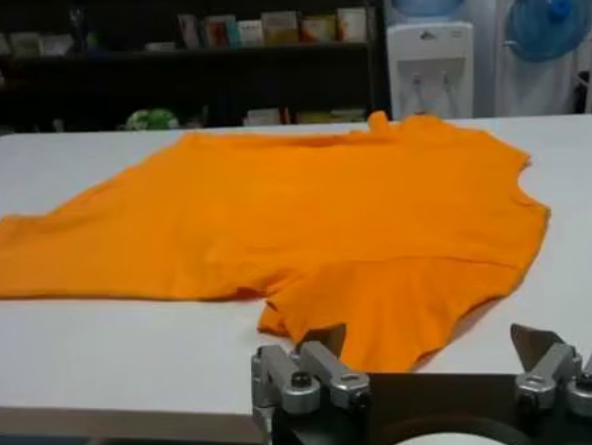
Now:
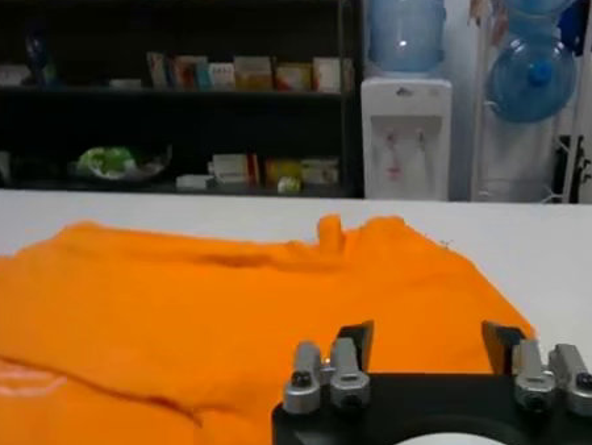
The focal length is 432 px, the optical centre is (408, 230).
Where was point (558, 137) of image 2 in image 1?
[577, 74]
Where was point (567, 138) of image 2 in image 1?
[586, 74]
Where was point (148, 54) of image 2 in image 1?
[179, 17]
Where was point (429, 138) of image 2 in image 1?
[453, 80]
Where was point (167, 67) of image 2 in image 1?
[198, 28]
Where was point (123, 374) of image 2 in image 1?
[272, 223]
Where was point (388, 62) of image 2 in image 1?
[411, 7]
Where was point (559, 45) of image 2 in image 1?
out of view
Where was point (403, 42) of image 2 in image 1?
out of view
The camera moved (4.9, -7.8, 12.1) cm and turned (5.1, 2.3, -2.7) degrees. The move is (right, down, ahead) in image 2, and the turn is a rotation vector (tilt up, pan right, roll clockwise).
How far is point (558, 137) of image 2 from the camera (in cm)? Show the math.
In image 1: (577, 74)
Lens distortion: small
Corrected for the turn = (577, 74) rotated by (-5.1, -2.3, 2.7) degrees = (559, 125)
Disparity in y = 125 − 137 = -12 px
Pixels from centre = 125 − 230 = -105 px
Depth = (focal length × move down − pixels from centre × move ahead) / disparity = (432 × (-7.8) − (-105) × 12.1) / (-12) = (-3369.6 − (-1270.5)) / (-12) = -2099.1 / (-12) = 174.9 cm
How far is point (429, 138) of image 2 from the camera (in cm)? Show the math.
In image 1: (453, 80)
Lens distortion: small
Corrected for the turn = (453, 80) rotated by (-5.1, -2.3, 2.7) degrees = (441, 124)
Disparity in y = 124 − 138 = -14 px
Pixels from centre = 124 − 230 = -106 px
Depth = (focal length × move down − pixels from centre × move ahead) / disparity = (432 × (-7.8) − (-106) × 12.1) / (-14) = (-3369.6 − (-1282.6)) / (-14) = -2087 / (-14) = 149.1 cm
